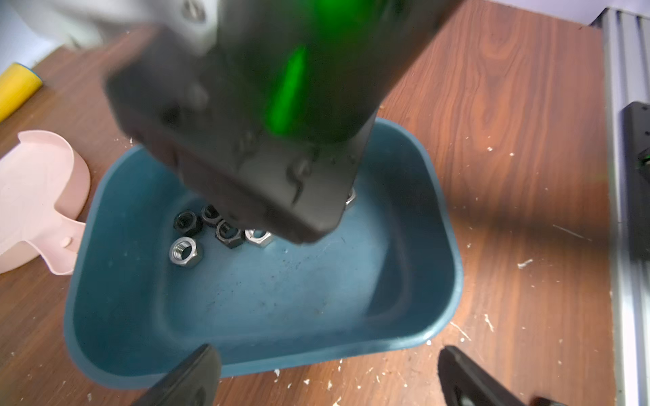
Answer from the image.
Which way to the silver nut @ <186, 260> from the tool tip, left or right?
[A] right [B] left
B
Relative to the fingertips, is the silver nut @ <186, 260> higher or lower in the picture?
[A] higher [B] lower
A
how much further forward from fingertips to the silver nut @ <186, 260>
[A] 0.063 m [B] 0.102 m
B
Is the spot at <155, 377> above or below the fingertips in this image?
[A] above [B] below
B
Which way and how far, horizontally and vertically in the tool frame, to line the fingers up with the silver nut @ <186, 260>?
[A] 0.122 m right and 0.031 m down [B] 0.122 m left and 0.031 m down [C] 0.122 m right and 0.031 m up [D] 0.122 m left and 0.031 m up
B
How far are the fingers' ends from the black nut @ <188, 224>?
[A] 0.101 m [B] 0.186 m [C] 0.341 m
B
